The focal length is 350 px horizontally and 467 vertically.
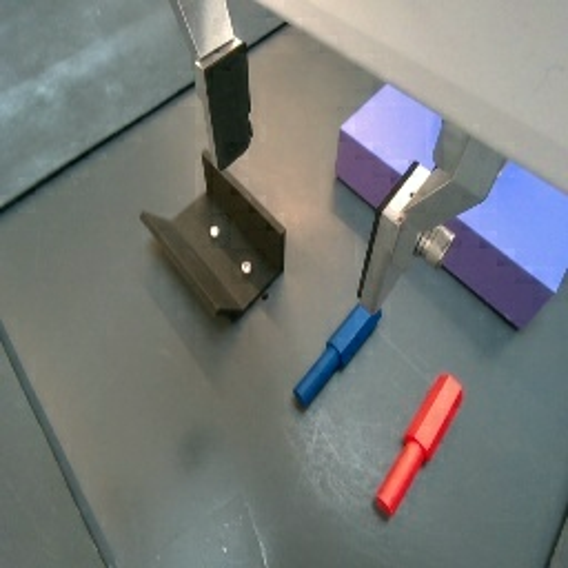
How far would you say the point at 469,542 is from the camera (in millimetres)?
253

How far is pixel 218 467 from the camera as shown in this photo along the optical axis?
275mm

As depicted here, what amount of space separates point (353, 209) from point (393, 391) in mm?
164

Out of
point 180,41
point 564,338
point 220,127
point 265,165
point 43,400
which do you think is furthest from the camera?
point 180,41

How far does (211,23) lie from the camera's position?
0.146 metres

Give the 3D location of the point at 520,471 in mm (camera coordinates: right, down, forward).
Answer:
(195, 113, 275)

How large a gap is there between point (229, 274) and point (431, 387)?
203 mm

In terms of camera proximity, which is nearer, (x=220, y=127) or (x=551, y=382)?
(x=220, y=127)

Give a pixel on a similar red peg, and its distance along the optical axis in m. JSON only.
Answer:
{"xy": [420, 442], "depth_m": 0.265}

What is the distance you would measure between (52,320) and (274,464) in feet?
0.775

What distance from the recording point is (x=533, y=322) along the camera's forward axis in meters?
0.334

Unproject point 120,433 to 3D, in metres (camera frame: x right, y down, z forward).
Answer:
(-0.130, 0.094, 0.286)

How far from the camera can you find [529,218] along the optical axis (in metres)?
0.320

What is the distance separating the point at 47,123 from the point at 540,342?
0.558 meters

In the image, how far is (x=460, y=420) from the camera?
292 millimetres

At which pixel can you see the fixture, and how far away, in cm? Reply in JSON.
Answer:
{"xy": [218, 249], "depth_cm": 36.0}

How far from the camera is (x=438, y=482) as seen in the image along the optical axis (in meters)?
0.271

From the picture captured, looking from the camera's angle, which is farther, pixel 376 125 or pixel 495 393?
pixel 376 125

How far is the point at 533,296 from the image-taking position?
29.9 cm
